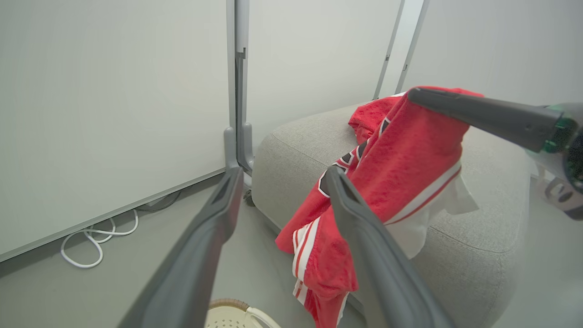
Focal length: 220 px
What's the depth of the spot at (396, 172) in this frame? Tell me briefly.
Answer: It's 16.5 cm away.
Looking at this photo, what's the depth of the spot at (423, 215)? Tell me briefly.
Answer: Close to 17.7 cm.
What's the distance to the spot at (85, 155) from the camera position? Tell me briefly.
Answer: I'd say 51.0 cm.
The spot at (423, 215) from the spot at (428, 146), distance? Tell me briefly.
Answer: Estimated: 6.2 cm.
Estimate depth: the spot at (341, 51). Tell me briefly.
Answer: Approximately 104.3 cm.
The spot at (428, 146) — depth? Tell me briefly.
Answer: Approximately 15.2 cm.
